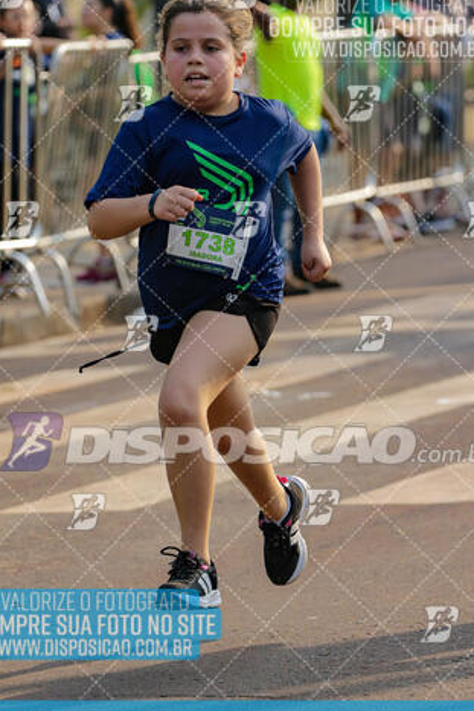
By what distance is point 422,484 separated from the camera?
23.6 feet

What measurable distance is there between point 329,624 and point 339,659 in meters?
0.34

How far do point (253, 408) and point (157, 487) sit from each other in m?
1.55

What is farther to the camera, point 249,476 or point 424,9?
point 424,9

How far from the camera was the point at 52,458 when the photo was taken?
7.82 m

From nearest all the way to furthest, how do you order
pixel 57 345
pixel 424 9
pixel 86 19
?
pixel 57 345, pixel 86 19, pixel 424 9

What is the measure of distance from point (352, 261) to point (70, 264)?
2.42m

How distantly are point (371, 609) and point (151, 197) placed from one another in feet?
4.34

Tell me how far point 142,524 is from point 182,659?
1.59 metres

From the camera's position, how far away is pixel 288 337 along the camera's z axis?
35.2ft

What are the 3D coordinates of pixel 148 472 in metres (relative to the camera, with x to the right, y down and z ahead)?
(-0.34, 0.45, 7.57)

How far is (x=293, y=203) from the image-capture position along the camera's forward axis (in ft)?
38.8

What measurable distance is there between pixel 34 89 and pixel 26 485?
14.4ft

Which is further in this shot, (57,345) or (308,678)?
(57,345)

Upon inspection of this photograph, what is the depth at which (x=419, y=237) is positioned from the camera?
1523 cm

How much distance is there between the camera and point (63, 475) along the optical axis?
7.50 m

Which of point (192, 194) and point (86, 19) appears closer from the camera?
point (192, 194)

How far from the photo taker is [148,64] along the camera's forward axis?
12375mm

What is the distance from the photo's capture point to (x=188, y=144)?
17.8ft

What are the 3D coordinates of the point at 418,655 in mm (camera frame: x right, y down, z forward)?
(472, 779, 5082)

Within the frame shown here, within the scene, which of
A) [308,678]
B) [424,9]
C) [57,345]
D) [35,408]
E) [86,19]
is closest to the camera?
[308,678]

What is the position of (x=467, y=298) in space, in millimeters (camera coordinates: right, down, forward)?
(1418, -352, 12044)

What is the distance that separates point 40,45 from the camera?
36.2 feet
